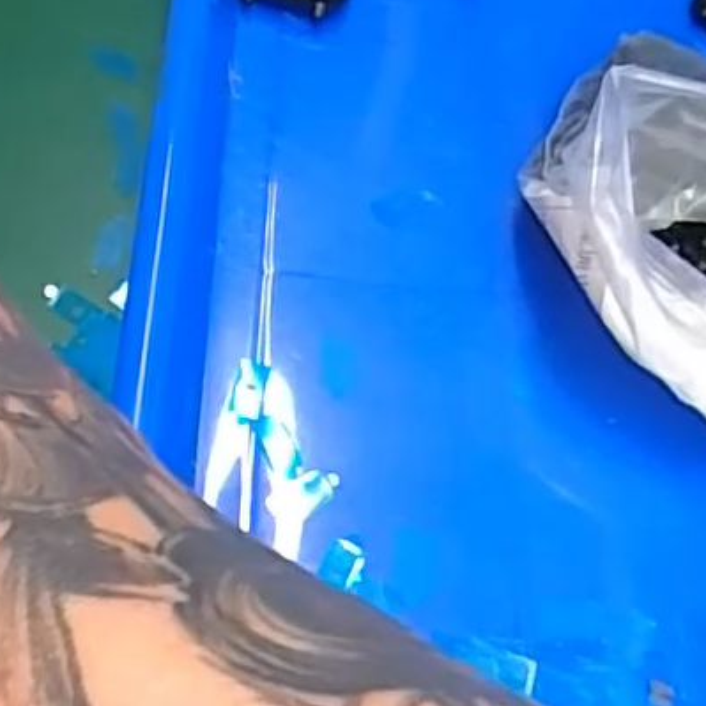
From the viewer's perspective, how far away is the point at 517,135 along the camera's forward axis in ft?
0.990

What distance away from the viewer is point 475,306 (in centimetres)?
28.3

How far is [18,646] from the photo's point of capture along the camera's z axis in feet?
0.363

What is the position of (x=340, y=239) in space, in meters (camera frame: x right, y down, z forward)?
(-0.004, -0.032, 0.287)

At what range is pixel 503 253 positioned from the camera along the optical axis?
28.8 centimetres

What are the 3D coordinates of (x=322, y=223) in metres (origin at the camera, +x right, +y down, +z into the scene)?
(-0.009, -0.037, 0.289)

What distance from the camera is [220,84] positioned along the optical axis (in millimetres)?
303

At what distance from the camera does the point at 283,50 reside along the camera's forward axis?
313mm

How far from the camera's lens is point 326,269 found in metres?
0.284

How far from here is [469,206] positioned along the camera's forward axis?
29.3 cm

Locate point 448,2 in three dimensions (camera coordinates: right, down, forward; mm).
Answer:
(30, -112, 322)

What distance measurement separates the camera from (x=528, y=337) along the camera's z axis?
279 mm
